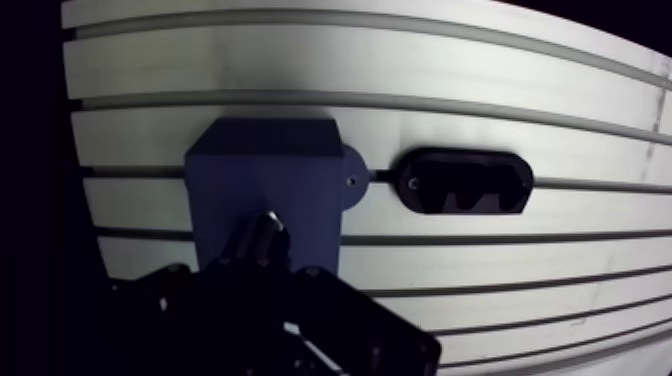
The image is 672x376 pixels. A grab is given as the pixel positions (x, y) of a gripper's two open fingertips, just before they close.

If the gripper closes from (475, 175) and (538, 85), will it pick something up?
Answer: No

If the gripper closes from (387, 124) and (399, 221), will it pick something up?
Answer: No

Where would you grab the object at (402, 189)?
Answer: [[466, 127], [469, 227]]

